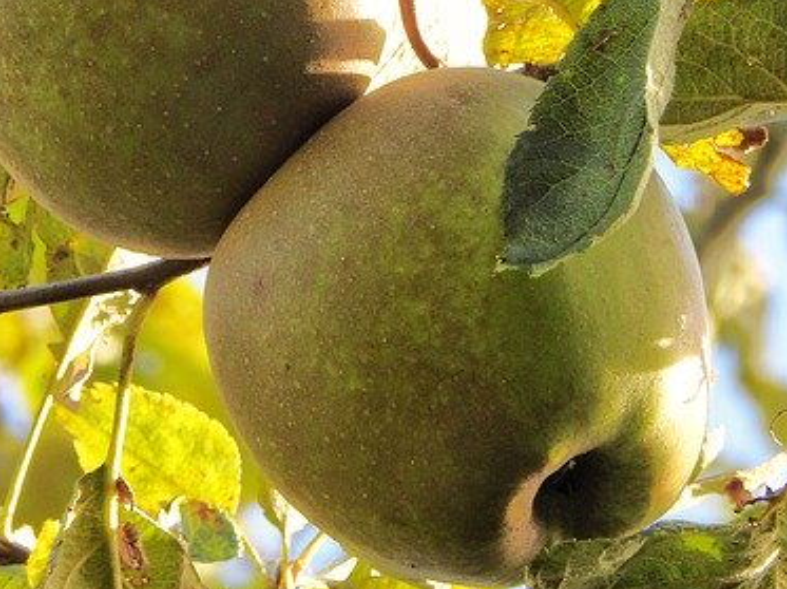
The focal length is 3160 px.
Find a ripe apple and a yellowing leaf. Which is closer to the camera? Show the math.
Ripe apple: at (454, 343), depth ~ 43.2 cm
Yellowing leaf: at (159, 448), depth ~ 54.4 cm
Compare the depths: 43.2 < 54.4
Answer: ripe apple
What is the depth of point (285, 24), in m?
0.466
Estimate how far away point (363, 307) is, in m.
0.439
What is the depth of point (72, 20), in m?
0.466
